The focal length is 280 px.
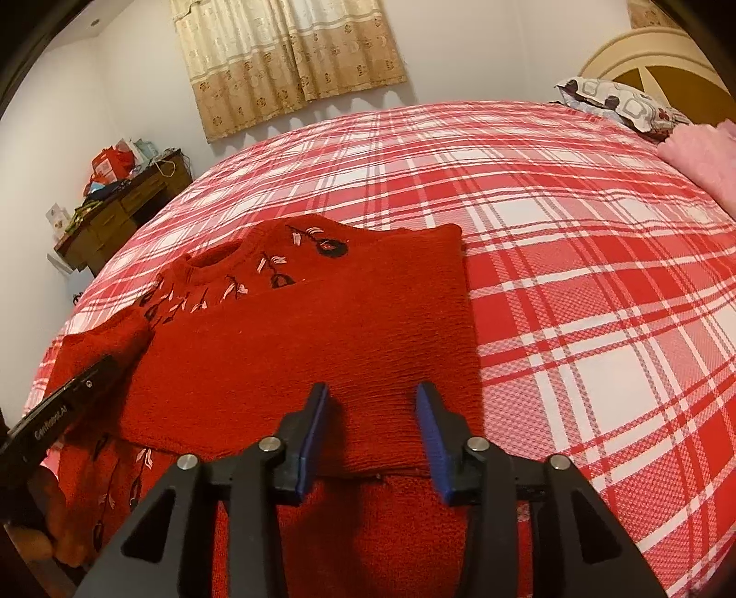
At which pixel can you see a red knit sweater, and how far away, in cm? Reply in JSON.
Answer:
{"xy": [321, 331], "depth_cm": 14.8}

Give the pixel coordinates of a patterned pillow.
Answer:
[617, 104]

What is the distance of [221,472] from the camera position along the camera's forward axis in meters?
0.065

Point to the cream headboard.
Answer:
(663, 60)

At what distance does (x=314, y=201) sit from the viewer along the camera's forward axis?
0.300 meters

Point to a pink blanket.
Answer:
(704, 156)

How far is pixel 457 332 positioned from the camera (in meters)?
0.130

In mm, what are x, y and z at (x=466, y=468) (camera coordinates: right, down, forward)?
(27, 42, 68)

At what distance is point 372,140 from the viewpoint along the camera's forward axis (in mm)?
488

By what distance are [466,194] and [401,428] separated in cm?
22.4

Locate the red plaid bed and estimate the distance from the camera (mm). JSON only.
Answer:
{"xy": [574, 275], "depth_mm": 146}

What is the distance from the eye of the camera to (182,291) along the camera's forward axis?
0.232 m

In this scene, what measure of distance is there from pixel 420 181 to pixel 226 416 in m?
0.282

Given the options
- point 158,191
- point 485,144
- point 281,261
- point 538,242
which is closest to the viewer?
point 538,242

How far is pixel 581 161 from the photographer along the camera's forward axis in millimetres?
271

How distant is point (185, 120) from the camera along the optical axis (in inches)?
56.61

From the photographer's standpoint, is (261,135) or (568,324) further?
(261,135)

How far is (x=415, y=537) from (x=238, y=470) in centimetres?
6.6

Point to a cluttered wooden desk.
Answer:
[120,207]

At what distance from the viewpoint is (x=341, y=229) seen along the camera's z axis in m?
0.224

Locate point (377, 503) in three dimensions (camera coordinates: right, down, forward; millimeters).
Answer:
(3, 70, 90)

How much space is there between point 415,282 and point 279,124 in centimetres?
209.3

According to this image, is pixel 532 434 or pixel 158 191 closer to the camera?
pixel 532 434
